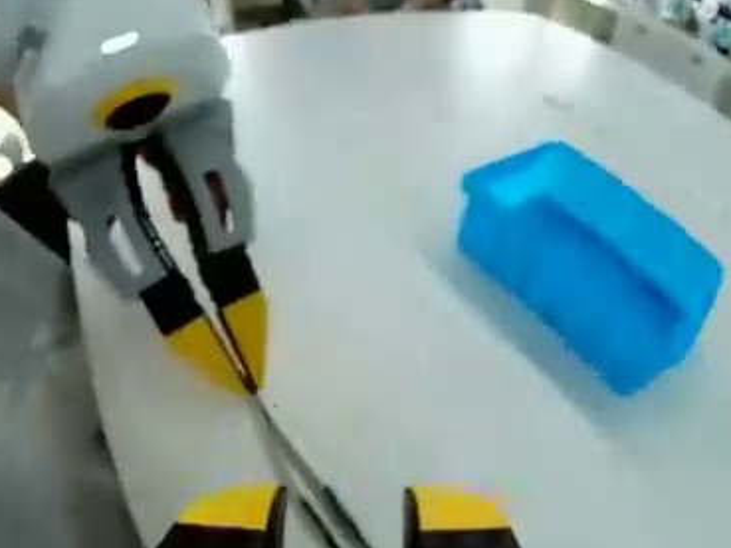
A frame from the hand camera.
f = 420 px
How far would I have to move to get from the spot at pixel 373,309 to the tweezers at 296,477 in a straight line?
10.7 centimetres or so.
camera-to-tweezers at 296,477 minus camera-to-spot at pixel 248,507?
The gap is 9.4 centimetres.
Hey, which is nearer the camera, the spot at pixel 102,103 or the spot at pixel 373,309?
That would be the spot at pixel 102,103.
